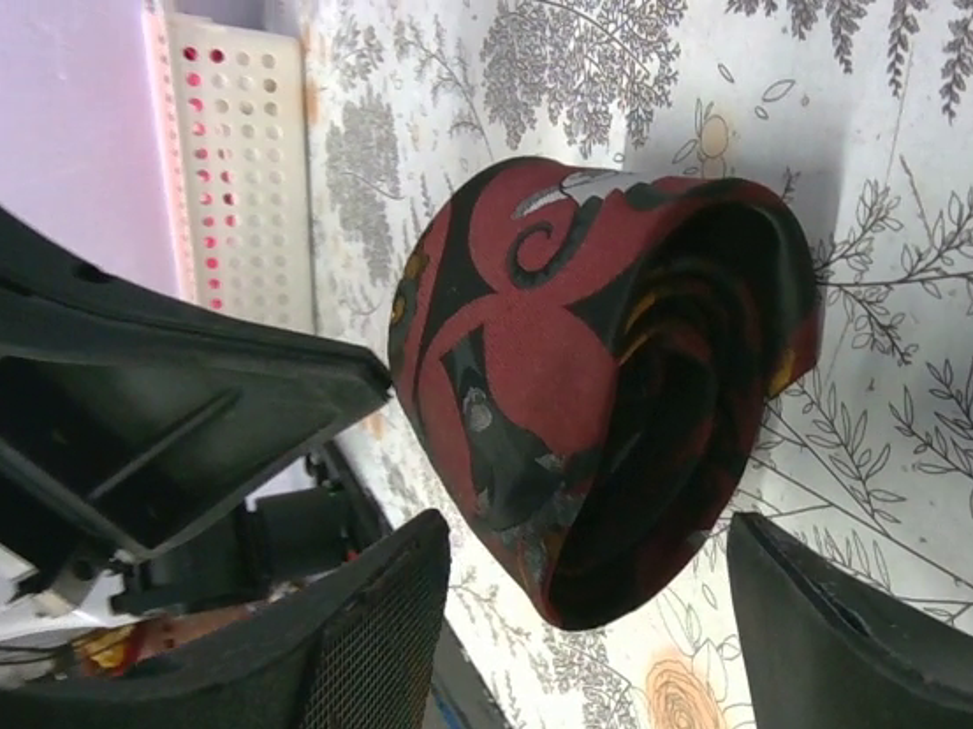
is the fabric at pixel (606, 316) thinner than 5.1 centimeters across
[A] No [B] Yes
A
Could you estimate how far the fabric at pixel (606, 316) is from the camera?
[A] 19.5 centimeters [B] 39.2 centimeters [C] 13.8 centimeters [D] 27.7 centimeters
C
